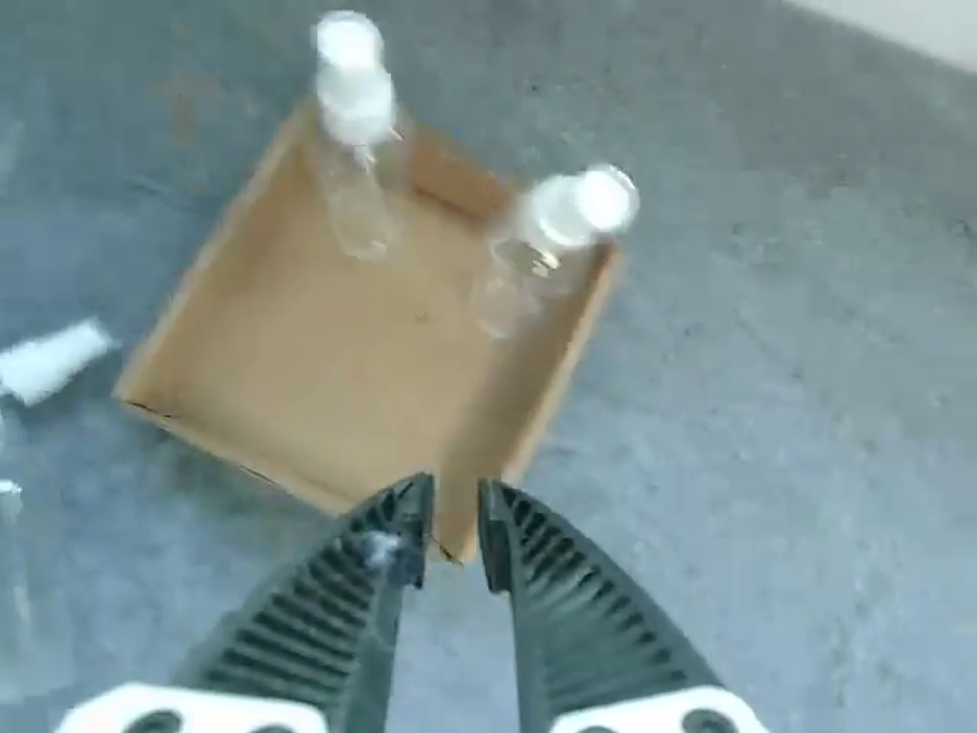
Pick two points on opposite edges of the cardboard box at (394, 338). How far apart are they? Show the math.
Real size ~ 15.3 cm
Edge pixels: (216, 231), (544, 429)
Apparent size = sqrt((544 - 216)**2 + (429 - 231)**2) = 383 px
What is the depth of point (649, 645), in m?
0.088
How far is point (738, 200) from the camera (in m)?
0.357
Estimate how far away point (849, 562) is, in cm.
33.5
